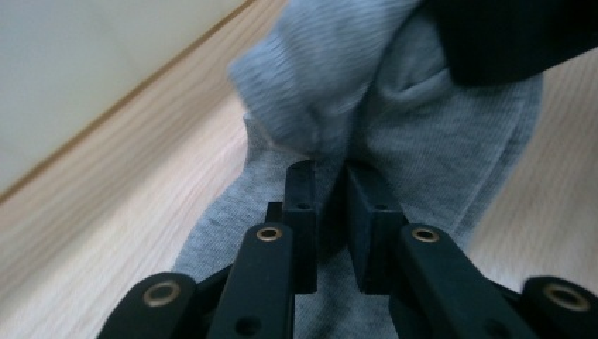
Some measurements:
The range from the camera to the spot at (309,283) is 3.0 inches.
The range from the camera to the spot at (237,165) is 5.0 inches.
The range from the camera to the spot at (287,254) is 2.4 inches.
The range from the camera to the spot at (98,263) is 4.4 inches.
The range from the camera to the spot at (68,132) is 5.1 inches.
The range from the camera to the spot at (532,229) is 4.2 inches.
